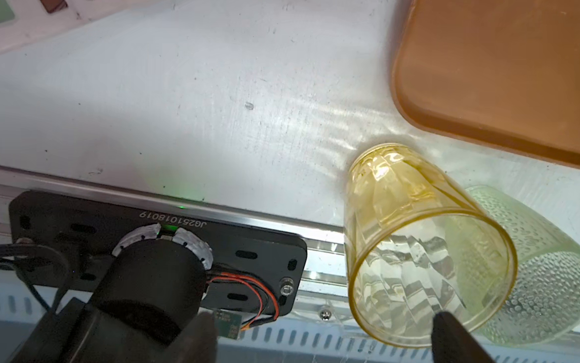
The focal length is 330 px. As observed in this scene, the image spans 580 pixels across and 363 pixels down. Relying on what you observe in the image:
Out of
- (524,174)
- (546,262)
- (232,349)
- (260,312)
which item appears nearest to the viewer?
(546,262)

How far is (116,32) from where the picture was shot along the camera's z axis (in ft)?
0.628

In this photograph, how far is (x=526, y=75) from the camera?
0.194 meters

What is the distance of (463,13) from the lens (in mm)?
177

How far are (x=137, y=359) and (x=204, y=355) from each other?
88 mm

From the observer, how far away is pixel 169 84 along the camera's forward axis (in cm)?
20.5

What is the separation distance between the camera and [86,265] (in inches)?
8.83

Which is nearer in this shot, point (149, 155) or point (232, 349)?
point (149, 155)

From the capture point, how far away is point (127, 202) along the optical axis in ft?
0.801

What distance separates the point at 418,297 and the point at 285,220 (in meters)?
0.104

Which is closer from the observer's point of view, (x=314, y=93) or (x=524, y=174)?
(x=314, y=93)

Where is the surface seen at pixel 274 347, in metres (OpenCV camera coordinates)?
(-0.011, 0.135, 0.314)

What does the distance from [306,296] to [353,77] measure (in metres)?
0.172

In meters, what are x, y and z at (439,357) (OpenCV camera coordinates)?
(0.040, 0.043, 0.089)

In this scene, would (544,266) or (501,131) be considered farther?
(501,131)

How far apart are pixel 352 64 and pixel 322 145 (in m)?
0.055

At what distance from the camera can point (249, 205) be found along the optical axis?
0.811ft

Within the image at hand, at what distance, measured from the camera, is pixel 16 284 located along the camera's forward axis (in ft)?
0.869

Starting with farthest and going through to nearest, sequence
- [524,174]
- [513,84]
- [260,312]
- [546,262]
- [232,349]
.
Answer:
[232,349] → [260,312] → [524,174] → [513,84] → [546,262]

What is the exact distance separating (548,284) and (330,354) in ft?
0.647

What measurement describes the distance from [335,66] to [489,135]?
11.5 cm

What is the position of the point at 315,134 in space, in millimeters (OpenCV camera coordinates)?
(18, -30, 220)

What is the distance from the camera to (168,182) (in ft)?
0.784
